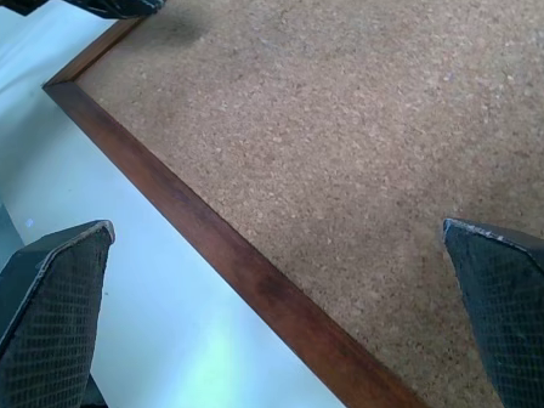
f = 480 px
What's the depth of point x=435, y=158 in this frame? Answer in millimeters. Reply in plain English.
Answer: The distance between the lens and point x=435, y=158 is 195 millimeters.
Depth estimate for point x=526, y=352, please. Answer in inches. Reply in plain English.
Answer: In camera coordinates, point x=526, y=352 has a depth of 3.0 inches.
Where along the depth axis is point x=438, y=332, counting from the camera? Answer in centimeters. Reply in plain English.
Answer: The camera is separated from point x=438, y=332 by 16.2 centimeters.
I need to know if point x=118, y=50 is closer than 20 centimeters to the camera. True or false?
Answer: False
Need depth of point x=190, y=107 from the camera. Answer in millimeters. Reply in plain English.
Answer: Measured from the camera, point x=190, y=107 is 258 millimeters away.
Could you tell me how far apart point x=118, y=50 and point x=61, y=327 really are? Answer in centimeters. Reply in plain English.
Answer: distance from point x=118, y=50 to point x=61, y=327 is roughly 27.6 centimeters
